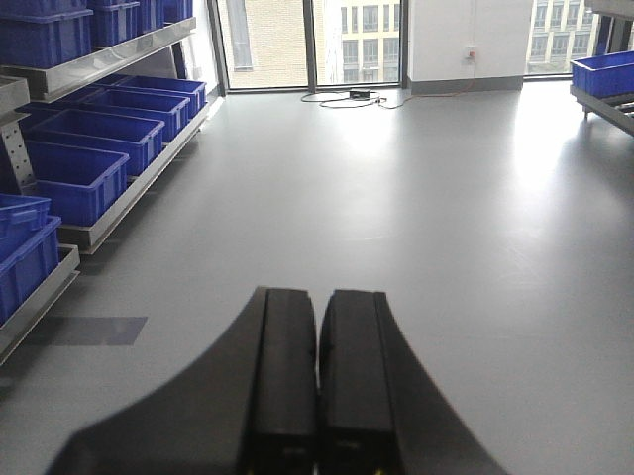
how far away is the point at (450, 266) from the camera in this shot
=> 69.7 in
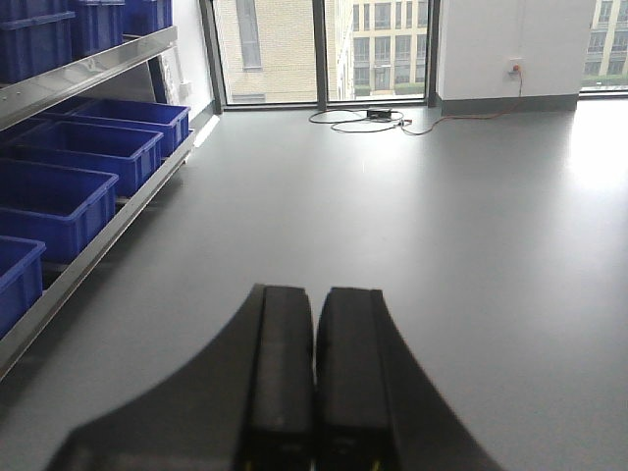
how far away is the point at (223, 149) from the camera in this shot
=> 122.2 in
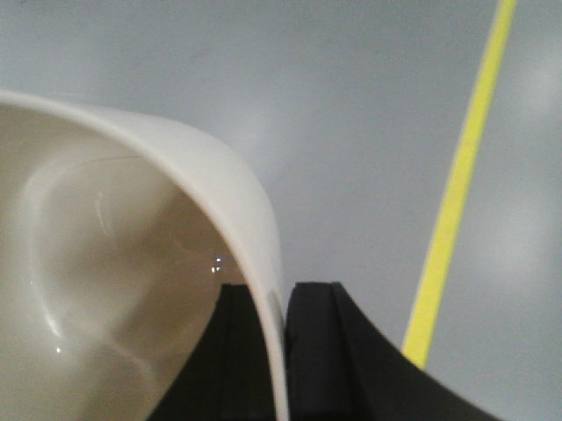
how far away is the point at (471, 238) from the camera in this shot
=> 50.5 in
